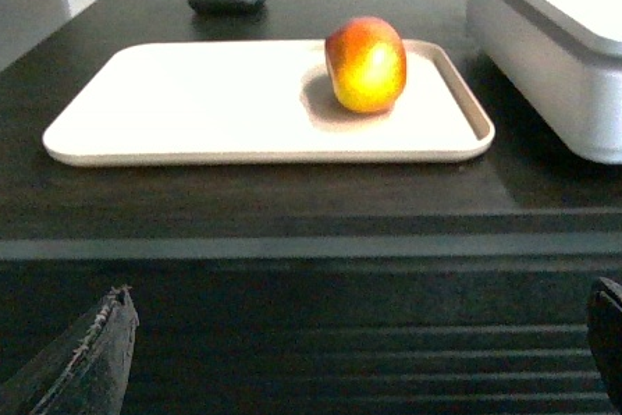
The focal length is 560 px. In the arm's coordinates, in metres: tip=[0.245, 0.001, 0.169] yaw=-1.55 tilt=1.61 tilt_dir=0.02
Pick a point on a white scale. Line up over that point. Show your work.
White scale: at (608, 55)
Where the gripper would land: below the picture
Error right in the picture ≈ 0.155 m
Error up in the picture ≈ 0.218 m
Picture right, in the arm's axes = (cos(yaw), sin(yaw)) = (cos(-1.55), sin(-1.55)) = (0.021, -1.000)
Picture up, in the arm's axes = (-sin(yaw), cos(yaw)) = (1.000, 0.021)
Move = error right × picture right + error up × picture up = 0.155 × (0.021, -1.000) + 0.218 × (1.000, 0.021) = (0.221, -0.150) m
New position = tip + move = (0.245, 0.001) + (0.221, -0.150) = (0.466, -0.149) m
Distance to move = √(0.221² + (-0.150)²) = 0.267 m
Already lined up (within 0.02 m)? 0.267 ≥ 0.02, so no
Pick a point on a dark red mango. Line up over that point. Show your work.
Dark red mango: at (366, 66)
Where the gripper would land: below the picture
Error right in the picture ≈ 0.033 m
Error up in the picture ≈ 0.306 m
Picture right, in the arm's axes = (cos(yaw), sin(yaw)) = (cos(-1.55), sin(-1.55)) = (0.021, -1.000)
Picture up, in the arm's axes = (-sin(yaw), cos(yaw)) = (1.000, 0.021)
Move = error right × picture right + error up × picture up = 0.033 × (0.021, -1.000) + 0.306 × (1.000, 0.021) = (0.307, -0.027) m
New position = tip + move = (0.245, 0.001) + (0.307, -0.027) = (0.552, -0.026) m
Distance to move = √(0.307² + (-0.027)²) = 0.308 m
Already lined up (within 0.02 m)? 0.308 ≥ 0.02, so no
